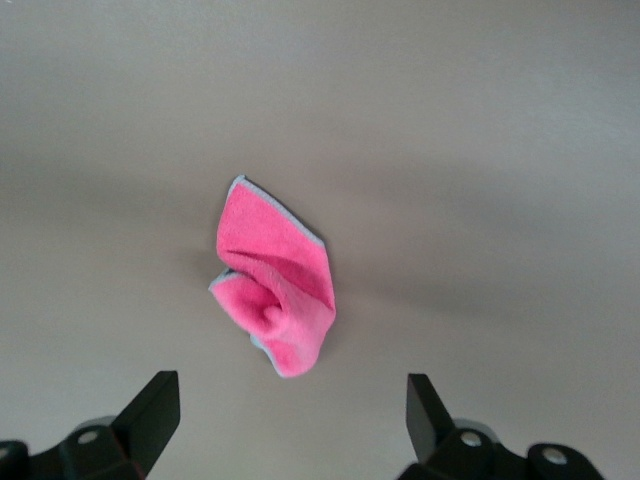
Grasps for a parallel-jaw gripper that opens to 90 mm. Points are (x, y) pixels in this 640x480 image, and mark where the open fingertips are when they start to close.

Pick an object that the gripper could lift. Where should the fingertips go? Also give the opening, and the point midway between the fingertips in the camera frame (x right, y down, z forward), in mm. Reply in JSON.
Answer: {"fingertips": [[213, 310], [298, 277]], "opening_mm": 82, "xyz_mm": [-57, 45, 328]}

